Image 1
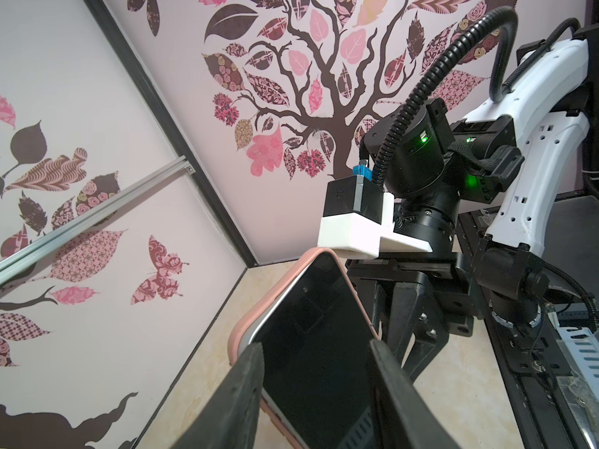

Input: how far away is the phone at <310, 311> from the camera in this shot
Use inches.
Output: The phone at <310, 311> sits about 5.1 inches away.
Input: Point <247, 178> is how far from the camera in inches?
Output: That's 33.1 inches.
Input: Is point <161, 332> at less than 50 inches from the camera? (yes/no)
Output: Yes.
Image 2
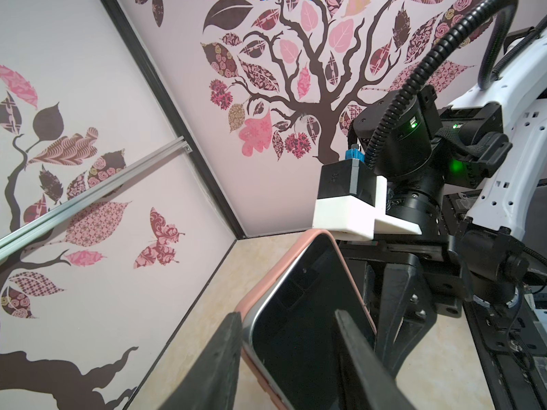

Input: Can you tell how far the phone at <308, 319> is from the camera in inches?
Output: The camera is 4.7 inches from the phone at <308, 319>.
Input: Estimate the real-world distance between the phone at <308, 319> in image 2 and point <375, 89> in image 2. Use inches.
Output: About 24.0 inches, straight-line.
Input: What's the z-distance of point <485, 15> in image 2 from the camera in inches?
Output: 4.7 inches.
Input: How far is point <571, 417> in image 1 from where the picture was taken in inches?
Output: Maybe 12.1 inches.
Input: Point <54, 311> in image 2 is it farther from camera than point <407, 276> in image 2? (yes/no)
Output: Yes.
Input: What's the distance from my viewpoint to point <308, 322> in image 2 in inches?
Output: I'd estimate 4.7 inches.
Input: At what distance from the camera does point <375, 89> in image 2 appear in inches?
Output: Its depth is about 22.3 inches.
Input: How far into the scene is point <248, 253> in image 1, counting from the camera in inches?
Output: Looks like 39.8 inches.
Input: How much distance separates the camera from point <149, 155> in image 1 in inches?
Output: About 29.9 inches from the camera.
